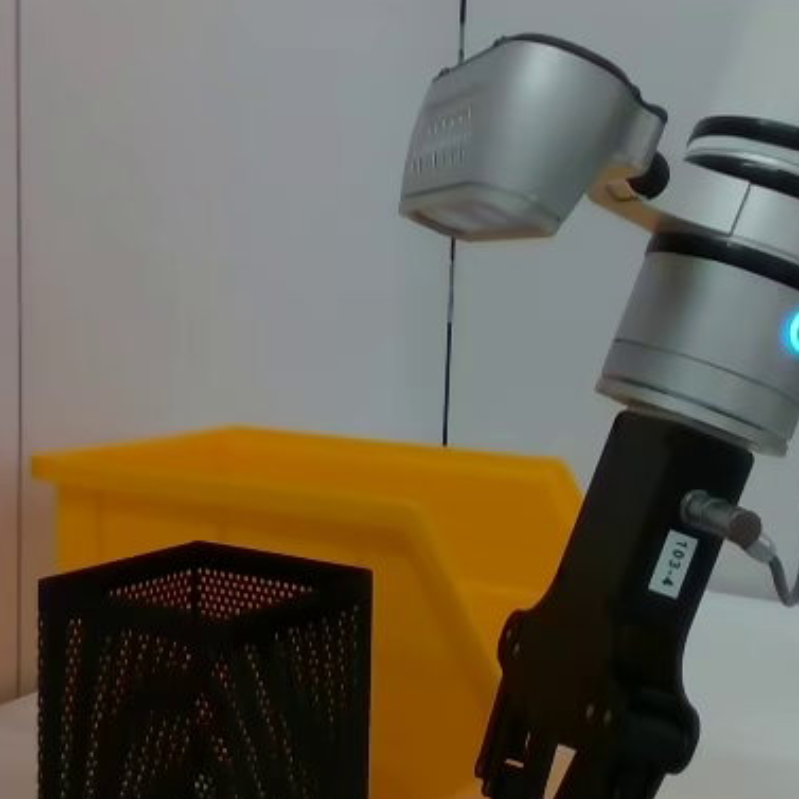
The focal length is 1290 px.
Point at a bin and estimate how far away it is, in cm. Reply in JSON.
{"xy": [435, 622], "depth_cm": 44.9}
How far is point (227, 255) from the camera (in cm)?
71.0
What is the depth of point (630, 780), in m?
0.32
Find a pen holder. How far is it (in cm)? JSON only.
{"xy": [204, 670], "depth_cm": 33.9}
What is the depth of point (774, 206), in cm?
31.3
